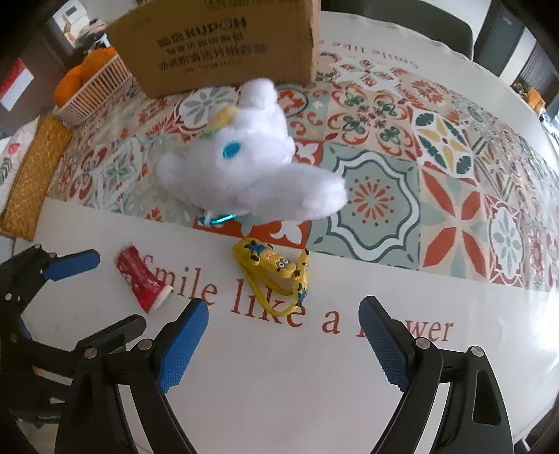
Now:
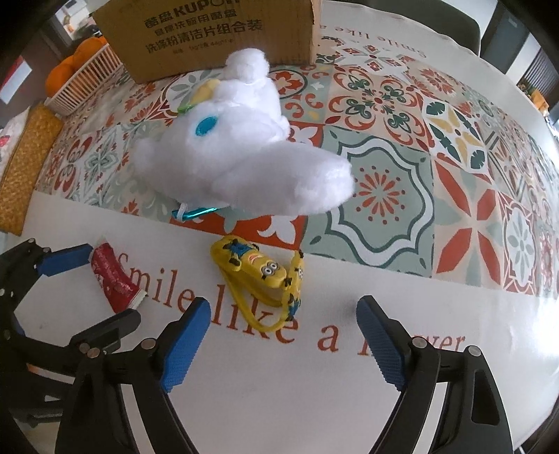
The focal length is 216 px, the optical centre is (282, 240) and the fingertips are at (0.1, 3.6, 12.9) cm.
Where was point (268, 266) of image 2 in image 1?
[281, 261]
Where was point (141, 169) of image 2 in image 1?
[164, 182]
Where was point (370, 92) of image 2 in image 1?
[365, 108]
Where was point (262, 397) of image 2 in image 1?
[275, 377]
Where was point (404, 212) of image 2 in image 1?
[393, 215]
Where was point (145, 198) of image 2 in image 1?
[168, 206]
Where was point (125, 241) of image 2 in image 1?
[149, 244]
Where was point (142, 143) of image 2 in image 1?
[165, 158]
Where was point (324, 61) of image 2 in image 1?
[323, 79]
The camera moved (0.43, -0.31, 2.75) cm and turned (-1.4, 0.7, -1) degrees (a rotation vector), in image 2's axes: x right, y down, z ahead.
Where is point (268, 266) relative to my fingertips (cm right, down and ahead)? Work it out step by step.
Match in image 1: (281, 261)
Lens distortion: small
With the camera's turn undone = (281, 261) rotated by (1.4, -0.7, 1) degrees = (278, 256)
Shift in x = 278 - 268 = 10 px
Pixels from centre = 278 - 282 = -4 px
Depth = (focal length * move right - pixels from centre * move ahead) / shift = (216 * 0.43 - (-4) * 2.75) / 10 = (92.88 - (-11)) / 10 = 103.88 / 10 = 10.4 cm
Right of the camera = (x - centre x) * depth / focal length = (268 - 282) * 10.4 / 216 = -0.7 cm
Down from the camera = (y - centre y) * depth / focal length = (266 - 240) * 10.4 / 216 = 1.3 cm
From the fingertips = (right, down, depth) - fingertips = (-0.7, 1.3, 10.4) - (0.1, 3.6, 12.9) = (-0.8, -2.3, -2.5) cm
If I closed now, would that point be between the fingertips? no
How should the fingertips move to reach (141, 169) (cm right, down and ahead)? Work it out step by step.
Match in image 1: (164, 182)
Lens distortion: too large to triangulate
Depth by eye ~ 12.2 cm
Right of the camera ~ -10.0 cm
Down from the camera ~ -5.0 cm
From the fingertips = (right, down, depth) - fingertips = (-10.0, -5.0, 12.2) - (0.1, 3.6, 12.9) = (-10.1, -8.6, -0.7) cm
If I closed now, would that point be between the fingertips? no
